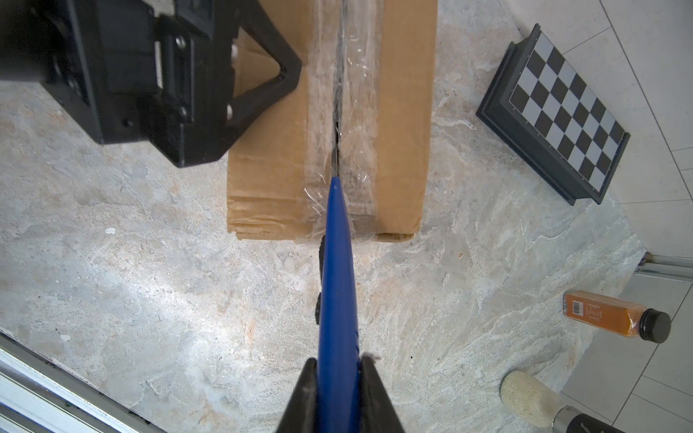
Q1. Measure the straight-line distance from the surface at (90, 369) to the surface at (422, 229).
A1. about 42.0 centimetres

Q2. Measure the straight-line distance from the surface at (210, 416) to the surface at (175, 175).
A2. about 26.5 centimetres

Q3. Measure the straight-line distance from the surface at (532, 388) to the surface at (168, 359).
A3. about 51.0 centimetres

Q4. Is it the case that the surface at (90, 369) is closer to the camera than the surface at (532, 388)? (Y/N)
A4. Y

